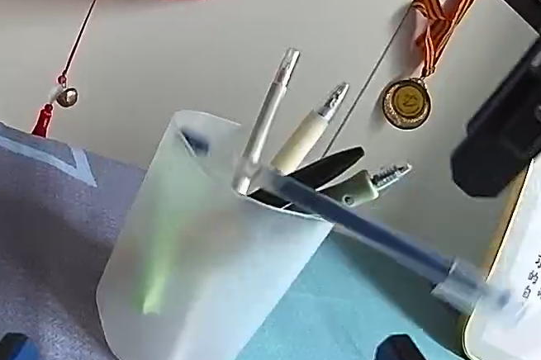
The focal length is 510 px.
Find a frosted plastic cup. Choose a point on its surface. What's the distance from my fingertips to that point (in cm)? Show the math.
Where the fingertips would meet: pixel (213, 339), depth ≈ 13.1 cm
Frosted plastic cup: pixel (204, 258), depth ≈ 17.7 cm
Forward = object depth − fingertip depth = 17.7 − 13.1 = 4.6 cm
Right of the fingertips ≈ -0.3 cm
Down from the fingertips ≈ -1.7 cm
Distance = √(forward² + right² + down²) = √(4.6² + (-0.3)² + (-1.7)²) = 4.9 cm
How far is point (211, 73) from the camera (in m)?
0.546
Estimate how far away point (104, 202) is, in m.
0.300
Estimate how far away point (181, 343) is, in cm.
19.9
